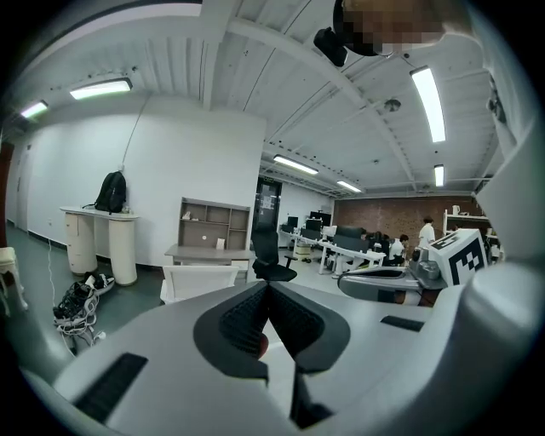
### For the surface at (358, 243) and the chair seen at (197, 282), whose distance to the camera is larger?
the surface at (358, 243)

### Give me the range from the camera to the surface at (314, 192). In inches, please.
approx. 217.7 in

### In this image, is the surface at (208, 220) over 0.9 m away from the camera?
yes

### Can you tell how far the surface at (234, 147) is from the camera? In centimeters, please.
approx. 171.3 cm

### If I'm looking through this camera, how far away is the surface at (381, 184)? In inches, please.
approx. 149.8 in

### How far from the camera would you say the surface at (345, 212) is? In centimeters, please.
approx. 551.0 cm

